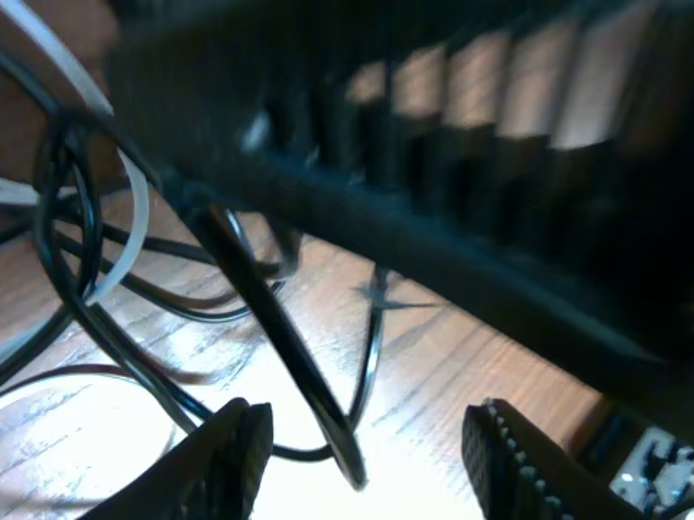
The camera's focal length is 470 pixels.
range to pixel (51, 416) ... 151mm
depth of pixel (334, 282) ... 195mm
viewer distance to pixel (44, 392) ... 150mm
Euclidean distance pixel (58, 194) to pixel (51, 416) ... 70mm
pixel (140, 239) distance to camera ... 159mm
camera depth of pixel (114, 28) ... 150mm
